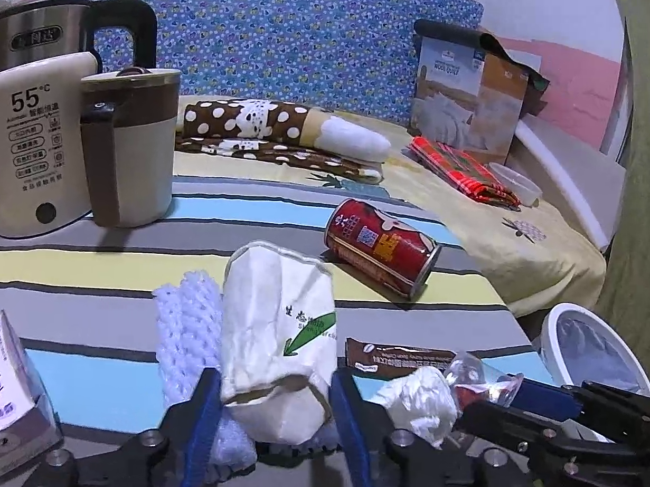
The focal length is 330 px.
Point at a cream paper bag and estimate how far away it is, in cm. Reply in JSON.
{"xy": [277, 344], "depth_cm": 12.2}
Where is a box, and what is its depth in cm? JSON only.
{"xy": [468, 96], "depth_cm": 87.1}
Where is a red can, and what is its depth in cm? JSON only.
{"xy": [383, 247], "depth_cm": 22.6}
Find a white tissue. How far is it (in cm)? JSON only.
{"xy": [418, 401], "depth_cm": 12.9}
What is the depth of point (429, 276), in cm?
27.3
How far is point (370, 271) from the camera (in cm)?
24.2
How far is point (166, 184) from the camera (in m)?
0.27
